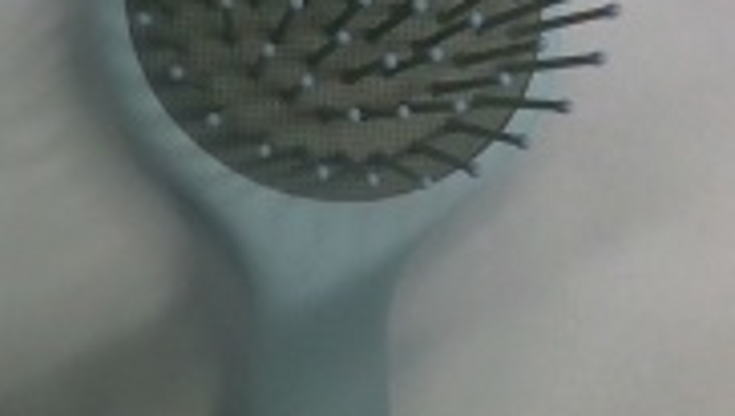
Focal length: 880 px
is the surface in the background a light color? Yes, it's pale.
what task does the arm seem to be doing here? It's not clear from this frame, but the camera is looking closely at a hairbrush, possibly to pick it up.
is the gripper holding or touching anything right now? No gripper fingers are visible, so I can't see it holding or touching anything.
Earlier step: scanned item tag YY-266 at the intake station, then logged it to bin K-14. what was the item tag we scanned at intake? The item tag scanned at intake was YY-266.
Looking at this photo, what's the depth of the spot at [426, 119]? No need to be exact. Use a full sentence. The spot at [426, 119] has a depth from the camera of 5 inches.
